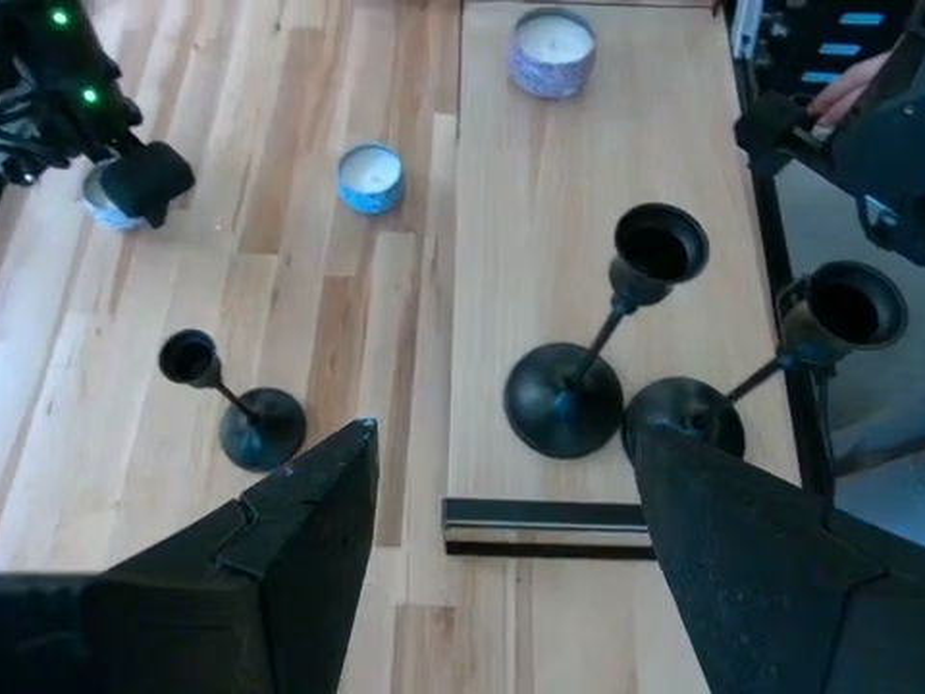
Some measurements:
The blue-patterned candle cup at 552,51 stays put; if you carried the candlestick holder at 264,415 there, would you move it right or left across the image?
right
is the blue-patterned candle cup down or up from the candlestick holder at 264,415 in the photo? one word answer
up
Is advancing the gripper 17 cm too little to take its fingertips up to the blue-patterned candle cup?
yep
